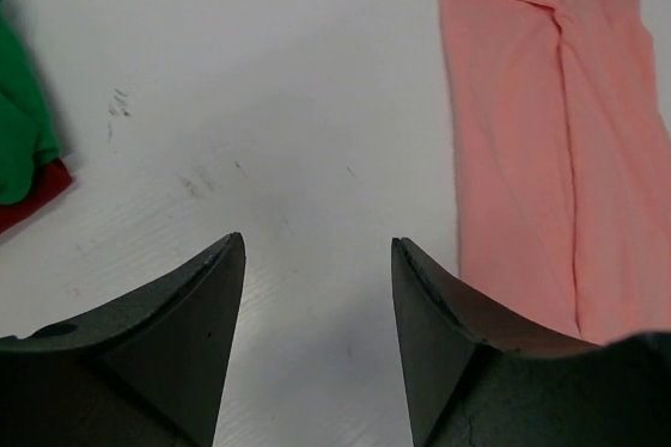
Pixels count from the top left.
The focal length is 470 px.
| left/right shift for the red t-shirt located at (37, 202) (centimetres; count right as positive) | -20 |
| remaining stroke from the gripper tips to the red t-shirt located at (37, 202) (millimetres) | 112 |
